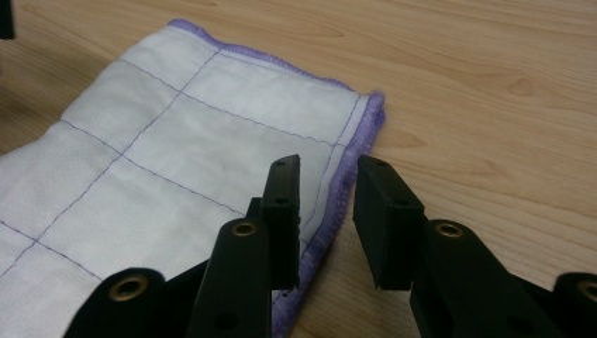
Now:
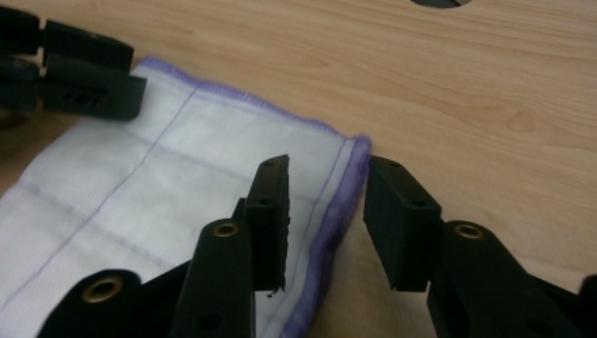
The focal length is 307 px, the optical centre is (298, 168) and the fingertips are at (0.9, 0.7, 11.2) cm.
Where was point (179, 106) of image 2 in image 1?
[204, 61]
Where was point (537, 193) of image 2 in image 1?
[534, 147]
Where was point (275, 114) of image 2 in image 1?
[295, 73]
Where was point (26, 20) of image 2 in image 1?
out of view
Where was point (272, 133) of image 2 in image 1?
[293, 88]
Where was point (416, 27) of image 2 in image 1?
[426, 4]
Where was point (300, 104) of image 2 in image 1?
[318, 68]
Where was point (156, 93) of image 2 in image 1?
[183, 48]
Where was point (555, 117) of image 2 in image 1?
[554, 84]
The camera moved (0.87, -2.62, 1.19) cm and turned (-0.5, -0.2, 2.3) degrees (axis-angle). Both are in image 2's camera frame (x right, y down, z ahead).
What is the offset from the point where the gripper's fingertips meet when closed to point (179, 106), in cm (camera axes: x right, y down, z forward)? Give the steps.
In image 1: (204, 61)
Lens distortion: small
Corrected for the turn = (204, 61) rotated by (0.5, 0.2, -2.3) degrees = (201, 62)
Disparity in y = 62 - 106 = -44 px
Pixels from centre = 62 - 168 = -106 px
Depth = (focal length × move down - pixels from centre × move ahead) / disparity = (307 × (-2.62) - (-106) × 1.19) / (-44) = (-804.34 - (-126.14)) / (-44) = -678.2 / (-44) = 15.4 cm
Right of the camera = (x - centre x) × depth / focal length = (179 - 298) × 15.4 / 307 = -6.0 cm
Down from the camera = (y - centre y) × depth / focal length = (106 - 168) × 15.4 / 307 = -3.1 cm
From the fingertips = (right, down, depth) - fingertips = (-6.0, -3.1, 15.4) - (0.9, 0.7, 11.2) = (-6.9, -3.8, 4.2) cm
Between the fingers? no
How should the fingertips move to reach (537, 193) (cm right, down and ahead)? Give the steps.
In image 1: (534, 147)
Lens distortion: small
Corrected for the turn = (534, 147) rotated by (0.5, 0.2, -2.3) degrees = (535, 135)
Disparity in y = 135 - 193 = -58 px
Pixels from centre = 135 - 168 = -33 px
Depth = (focal length × move down - pixels from centre × move ahead) / disparity = (307 × (-2.62) - (-33) × 1.19) / (-58) = (-804.34 - (-39.27)) / (-58) = -765.07 / (-58) = 13.2 cm
Right of the camera = (x - centre x) × depth / focal length = (537 - 298) × 13.2 / 307 = 10.3 cm
Down from the camera = (y - centre y) × depth / focal length = (193 - 168) × 13.2 / 307 = 1.1 cm
From the fingertips = (right, down, depth) - fingertips = (10.3, 1.1, 13.2) - (0.9, 0.7, 11.2) = (9.4, 0.4, 2.0) cm
Between the fingers? no
